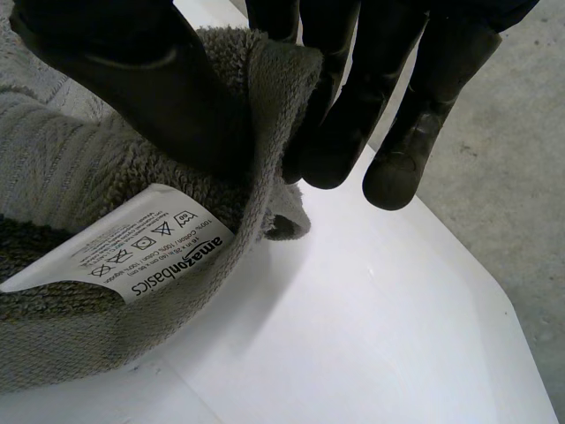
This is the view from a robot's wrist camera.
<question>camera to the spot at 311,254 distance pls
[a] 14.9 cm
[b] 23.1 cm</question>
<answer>b</answer>
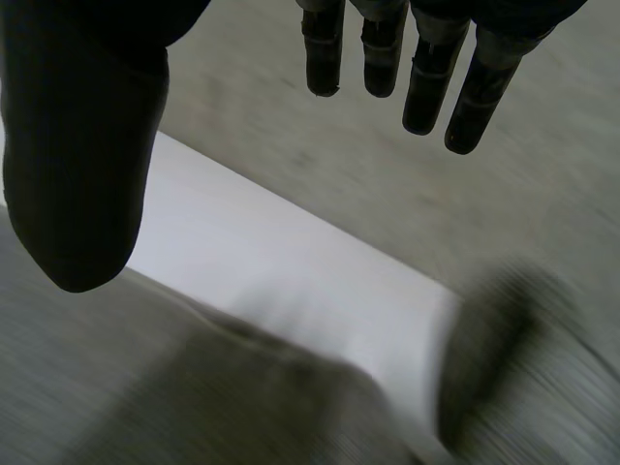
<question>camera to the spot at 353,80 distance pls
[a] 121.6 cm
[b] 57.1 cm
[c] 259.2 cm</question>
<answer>b</answer>
